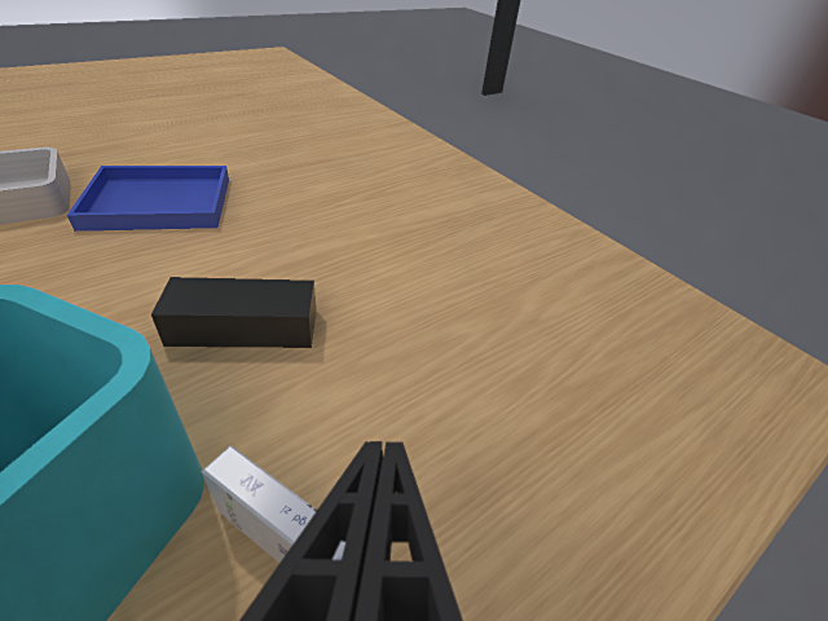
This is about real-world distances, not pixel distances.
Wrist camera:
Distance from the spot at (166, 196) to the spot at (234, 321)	14.6 centimetres
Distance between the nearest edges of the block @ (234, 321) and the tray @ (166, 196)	7.0 centimetres
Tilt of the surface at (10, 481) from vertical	90°
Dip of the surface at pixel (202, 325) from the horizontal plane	90°
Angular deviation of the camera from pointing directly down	48°
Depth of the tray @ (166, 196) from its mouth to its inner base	0.8 centimetres
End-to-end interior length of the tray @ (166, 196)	7.1 centimetres
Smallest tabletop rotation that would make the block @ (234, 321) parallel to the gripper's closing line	5°
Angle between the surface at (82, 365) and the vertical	0°
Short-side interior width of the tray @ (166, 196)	5.6 centimetres
